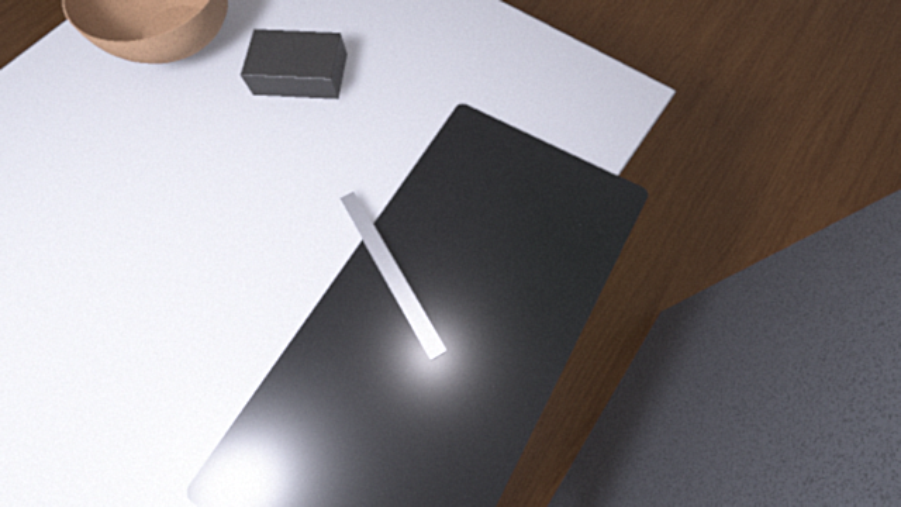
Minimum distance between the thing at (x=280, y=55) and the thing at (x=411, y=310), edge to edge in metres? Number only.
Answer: 0.176
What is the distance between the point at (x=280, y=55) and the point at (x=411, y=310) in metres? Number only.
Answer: 0.449
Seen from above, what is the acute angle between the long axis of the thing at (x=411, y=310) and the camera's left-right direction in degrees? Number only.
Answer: 59
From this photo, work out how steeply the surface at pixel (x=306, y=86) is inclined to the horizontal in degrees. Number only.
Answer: 90
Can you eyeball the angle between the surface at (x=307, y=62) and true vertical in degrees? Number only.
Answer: 90
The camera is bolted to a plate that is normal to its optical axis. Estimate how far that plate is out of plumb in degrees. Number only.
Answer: 70
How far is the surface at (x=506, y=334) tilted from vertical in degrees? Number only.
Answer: 90
